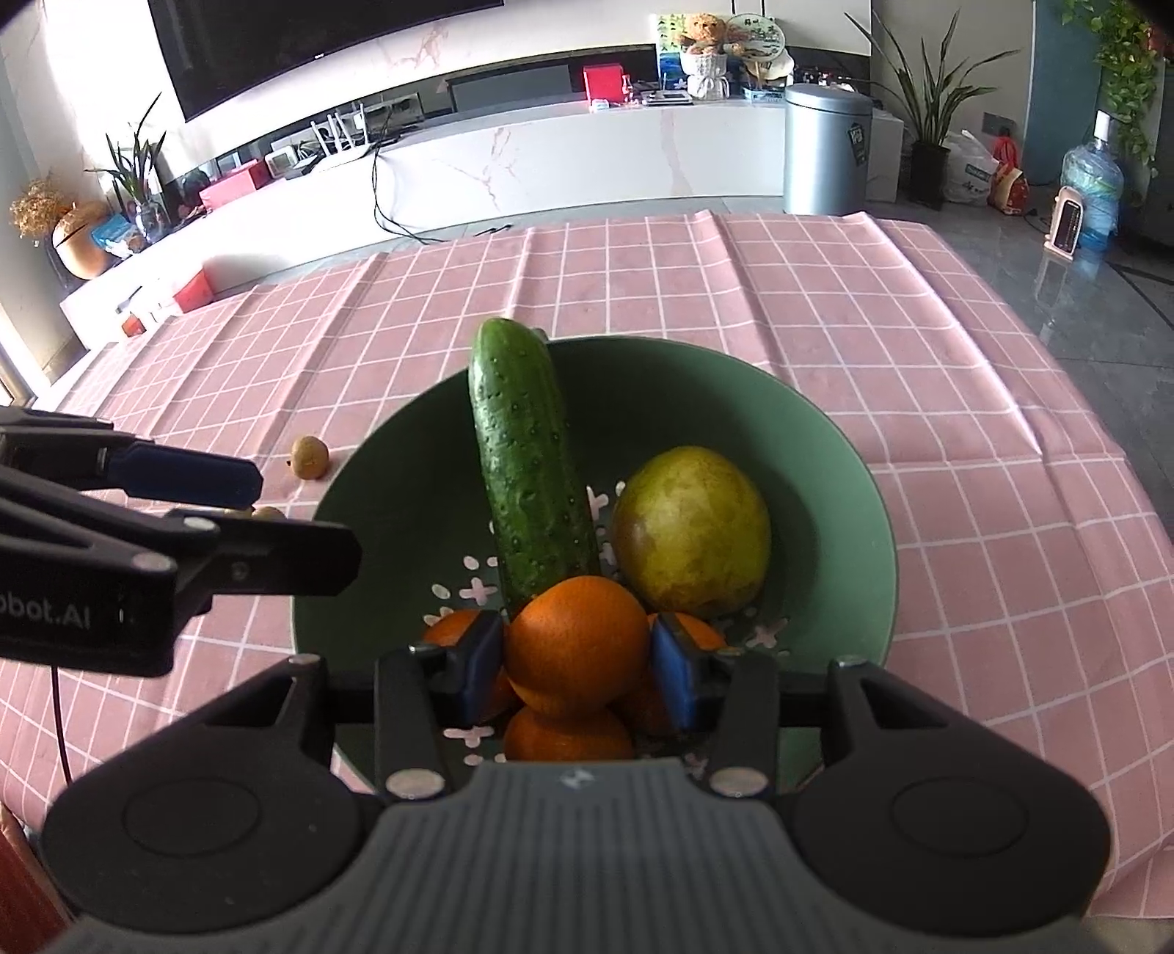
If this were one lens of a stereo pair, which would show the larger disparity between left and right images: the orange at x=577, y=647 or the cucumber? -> The orange
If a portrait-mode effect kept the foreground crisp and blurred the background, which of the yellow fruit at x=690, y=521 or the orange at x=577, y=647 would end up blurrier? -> The yellow fruit
